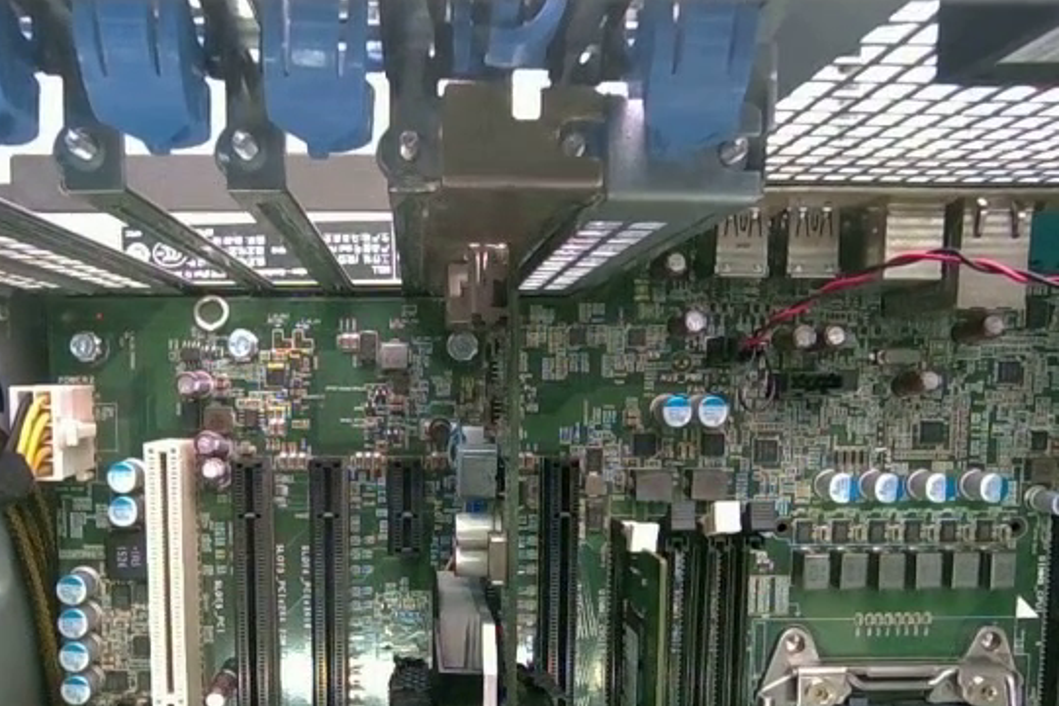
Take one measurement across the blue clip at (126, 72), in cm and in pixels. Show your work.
True size ≈ 1.2 cm
Edges: (85, 82), (198, 57)
Size in the image = sqrt((198 - 85)^2 + (82 - 57)^2) = 116 px
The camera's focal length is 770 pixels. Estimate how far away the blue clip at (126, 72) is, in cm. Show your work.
Depth = focal length * true size / size in the image = 770 * 1.2 / 116 = 8.0 cm
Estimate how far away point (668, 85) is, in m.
0.083
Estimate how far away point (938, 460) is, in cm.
21.1
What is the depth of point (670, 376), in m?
0.208
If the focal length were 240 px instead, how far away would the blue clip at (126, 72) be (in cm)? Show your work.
Depth = focal length * true size / size in the image = 240 * 1.2 / 116 = 2.5 cm
